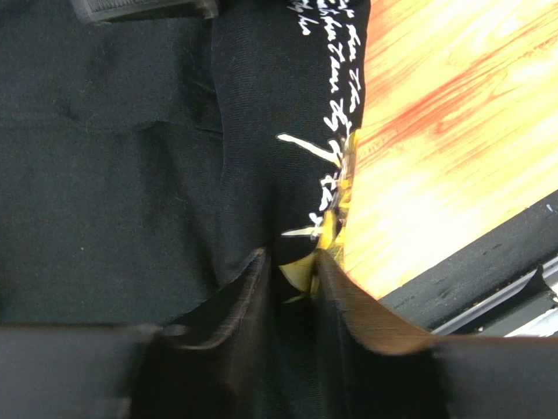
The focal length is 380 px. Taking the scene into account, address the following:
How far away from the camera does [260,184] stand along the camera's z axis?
13.4cm

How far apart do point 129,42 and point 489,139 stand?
0.541 ft

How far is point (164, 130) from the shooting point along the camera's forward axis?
0.568 feet

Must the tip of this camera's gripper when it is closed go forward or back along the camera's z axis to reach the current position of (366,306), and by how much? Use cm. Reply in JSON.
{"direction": "back", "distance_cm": 5.8}

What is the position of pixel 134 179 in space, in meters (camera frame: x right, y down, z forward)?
(-0.066, -0.014, 0.177)

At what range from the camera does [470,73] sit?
6.49 inches

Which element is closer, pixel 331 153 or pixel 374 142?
pixel 331 153

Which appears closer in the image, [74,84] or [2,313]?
[74,84]

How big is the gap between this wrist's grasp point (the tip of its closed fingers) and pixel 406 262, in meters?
0.06

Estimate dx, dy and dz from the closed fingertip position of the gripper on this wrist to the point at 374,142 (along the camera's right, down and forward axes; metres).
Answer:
(0.038, -0.051, 0.022)

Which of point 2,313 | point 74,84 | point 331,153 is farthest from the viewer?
point 2,313

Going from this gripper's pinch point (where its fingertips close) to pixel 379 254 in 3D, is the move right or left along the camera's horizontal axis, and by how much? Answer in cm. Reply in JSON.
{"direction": "right", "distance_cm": 4.2}

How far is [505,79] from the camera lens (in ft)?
0.54

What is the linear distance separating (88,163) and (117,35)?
2.25 inches

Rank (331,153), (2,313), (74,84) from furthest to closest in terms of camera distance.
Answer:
(2,313) > (74,84) > (331,153)

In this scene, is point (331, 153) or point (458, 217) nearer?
point (331, 153)

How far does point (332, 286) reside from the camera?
0.345ft

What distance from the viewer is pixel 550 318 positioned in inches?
6.82

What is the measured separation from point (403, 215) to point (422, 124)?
42mm

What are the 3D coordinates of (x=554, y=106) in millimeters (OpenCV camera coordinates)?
(125, -47, 164)

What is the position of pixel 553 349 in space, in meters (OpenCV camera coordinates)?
(0.024, 0.012, 0.032)

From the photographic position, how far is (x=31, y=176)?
0.578 feet

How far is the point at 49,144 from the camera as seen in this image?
0.568 ft

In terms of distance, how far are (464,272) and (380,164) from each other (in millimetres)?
76

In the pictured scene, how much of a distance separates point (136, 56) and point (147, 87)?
0.01m

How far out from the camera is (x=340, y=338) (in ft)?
0.24

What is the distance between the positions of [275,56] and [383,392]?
10.9 centimetres
